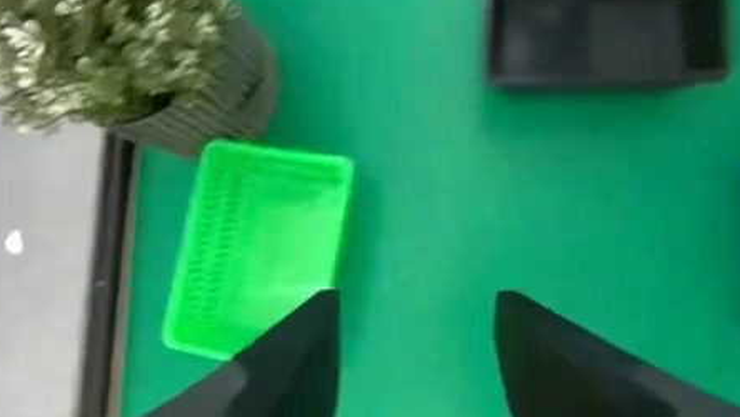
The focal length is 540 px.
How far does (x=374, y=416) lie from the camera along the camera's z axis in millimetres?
403

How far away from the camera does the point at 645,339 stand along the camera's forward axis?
0.373 meters

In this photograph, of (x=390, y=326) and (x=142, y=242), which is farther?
(x=142, y=242)

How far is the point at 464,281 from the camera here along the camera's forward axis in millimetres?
404

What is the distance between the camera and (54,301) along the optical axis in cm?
46.9

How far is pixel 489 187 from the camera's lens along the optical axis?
1.345 feet

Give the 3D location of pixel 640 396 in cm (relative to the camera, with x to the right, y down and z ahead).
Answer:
(3.2, 2.2, 6.1)

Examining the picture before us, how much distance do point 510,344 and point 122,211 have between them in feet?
1.426

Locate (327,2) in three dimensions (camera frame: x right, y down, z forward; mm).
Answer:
(-36, -173, 458)

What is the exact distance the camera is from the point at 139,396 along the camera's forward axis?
443 millimetres

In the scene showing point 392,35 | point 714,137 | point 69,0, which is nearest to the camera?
point 69,0

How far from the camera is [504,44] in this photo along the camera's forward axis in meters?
0.416

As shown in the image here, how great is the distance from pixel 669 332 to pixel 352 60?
315mm

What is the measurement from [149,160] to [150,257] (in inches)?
3.31

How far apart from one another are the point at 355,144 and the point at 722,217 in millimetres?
274

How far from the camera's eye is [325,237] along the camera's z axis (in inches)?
16.80

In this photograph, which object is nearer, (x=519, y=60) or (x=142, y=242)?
(x=519, y=60)

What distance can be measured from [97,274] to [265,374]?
0.438 meters

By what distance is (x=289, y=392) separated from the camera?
65 millimetres

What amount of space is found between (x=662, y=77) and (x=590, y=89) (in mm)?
47

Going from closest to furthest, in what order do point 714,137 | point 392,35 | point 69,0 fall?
1. point 69,0
2. point 714,137
3. point 392,35

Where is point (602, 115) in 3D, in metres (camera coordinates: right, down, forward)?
(0.174, -0.069, 0.401)

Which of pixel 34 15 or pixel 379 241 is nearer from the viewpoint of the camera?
pixel 34 15
